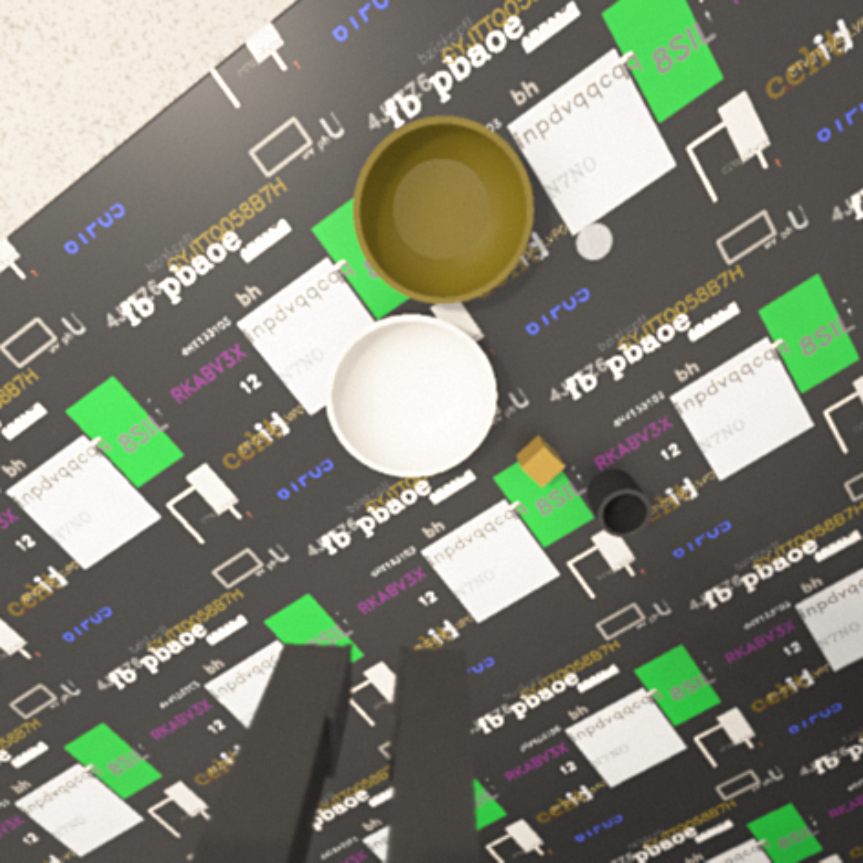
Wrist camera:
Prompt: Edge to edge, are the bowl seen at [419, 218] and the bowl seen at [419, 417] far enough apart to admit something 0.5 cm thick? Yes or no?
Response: Yes

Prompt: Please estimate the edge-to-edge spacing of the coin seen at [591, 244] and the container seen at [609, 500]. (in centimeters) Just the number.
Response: 14.1

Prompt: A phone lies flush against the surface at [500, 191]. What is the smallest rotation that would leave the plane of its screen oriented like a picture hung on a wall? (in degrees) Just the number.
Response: 46

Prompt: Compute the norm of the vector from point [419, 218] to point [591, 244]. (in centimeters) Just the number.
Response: 10.4

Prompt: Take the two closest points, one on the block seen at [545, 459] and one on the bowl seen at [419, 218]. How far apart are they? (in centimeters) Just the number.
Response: 10.9

